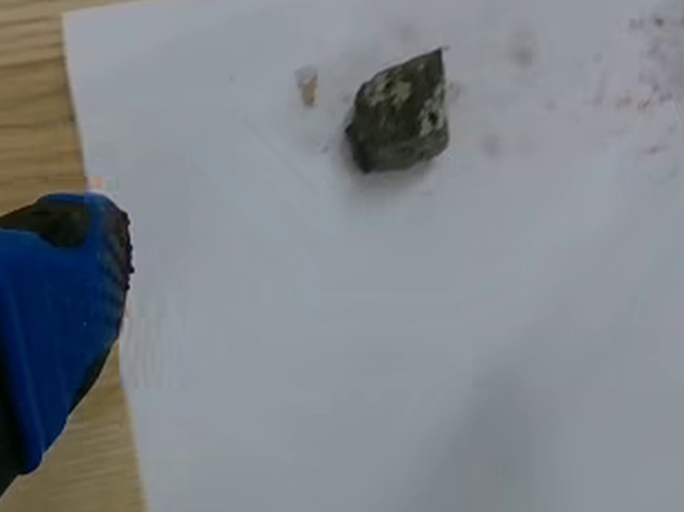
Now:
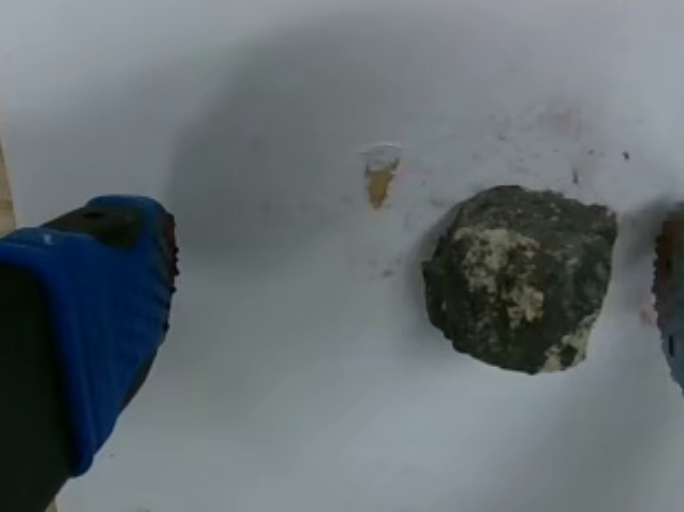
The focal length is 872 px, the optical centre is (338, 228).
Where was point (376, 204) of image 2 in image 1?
[309, 105]
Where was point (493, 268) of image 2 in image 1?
[381, 89]
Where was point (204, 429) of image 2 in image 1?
[226, 294]
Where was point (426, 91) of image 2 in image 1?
[325, 30]
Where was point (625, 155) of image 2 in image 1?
[445, 41]
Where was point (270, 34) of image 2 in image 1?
[230, 14]
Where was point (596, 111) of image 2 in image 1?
[423, 23]
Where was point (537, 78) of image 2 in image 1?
[385, 11]
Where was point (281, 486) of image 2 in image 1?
[286, 330]
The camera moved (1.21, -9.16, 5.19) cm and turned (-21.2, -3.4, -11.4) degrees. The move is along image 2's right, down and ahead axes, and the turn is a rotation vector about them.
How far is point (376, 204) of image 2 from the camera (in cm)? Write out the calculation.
Match in image 1: (309, 105)
Lens distortion: small
Corrected for the turn = (309, 105) rotated by (21.2, 3.4, 11.4) degrees = (424, -256)
Disparity in y = -256 − 204 = -460 px
Pixels from centre = -256 − 228 = -484 px
Depth = (focal length × move down − pixels from centre × move ahead) ÷ disparity = (872 × (-9.16) − (-484) × 5.19) ÷ (-460) = (-7987.52 − (-2511.96)) ÷ (-460) = -5475.56 ÷ (-460) = 11.9 cm
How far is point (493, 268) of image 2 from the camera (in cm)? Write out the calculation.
Match in image 1: (381, 89)
Lens distortion: small
Corrected for the turn = (381, 89) rotated by (21.2, 3.4, 11.4) degrees = (509, -261)
Disparity in y = -261 − 268 = -529 px
Pixels from centre = -261 − 228 = -489 px
Depth = (focal length × move down − pixels from centre × move ahead) ÷ disparity = (872 × (-9.16) − (-489) × 5.19) ÷ (-529) = (-7987.52 − (-2537.91)) ÷ (-529) = -5449.61 ÷ (-529) = 10.3 cm
